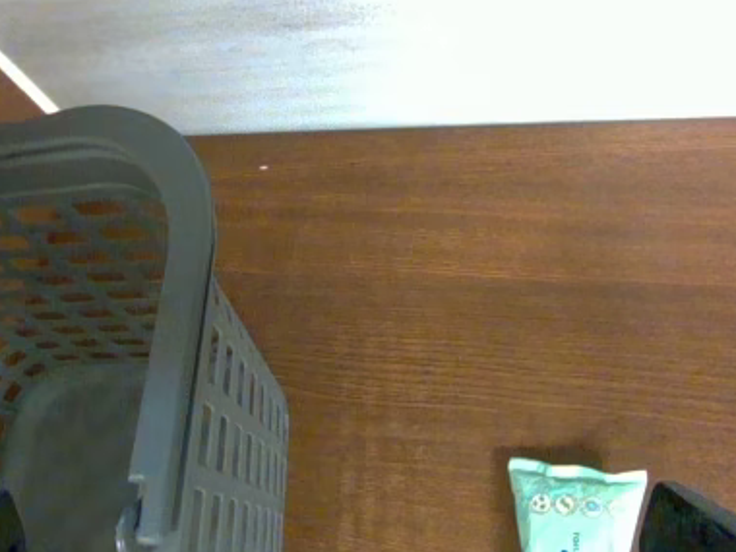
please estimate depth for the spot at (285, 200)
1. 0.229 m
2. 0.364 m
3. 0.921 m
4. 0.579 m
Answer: 4.
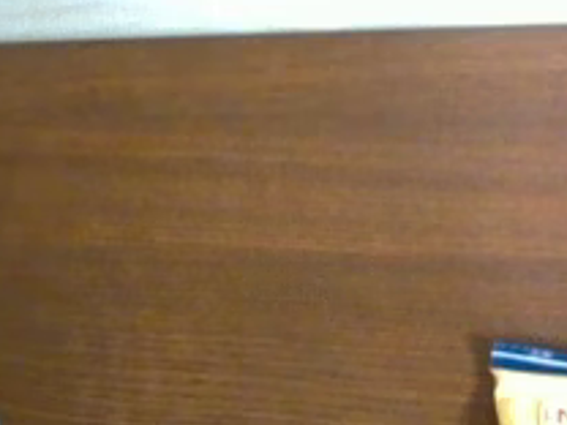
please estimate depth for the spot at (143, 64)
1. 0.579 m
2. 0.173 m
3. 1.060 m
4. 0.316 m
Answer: 1.
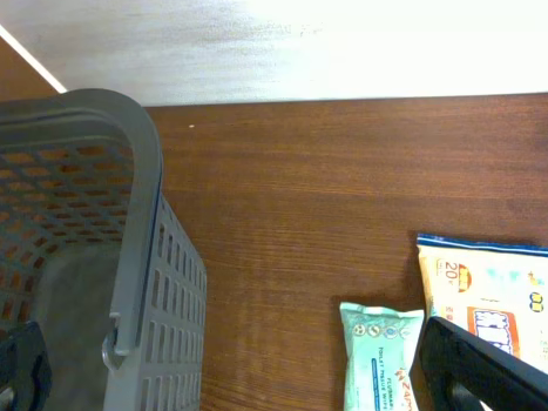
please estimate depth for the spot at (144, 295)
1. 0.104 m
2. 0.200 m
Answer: 2.
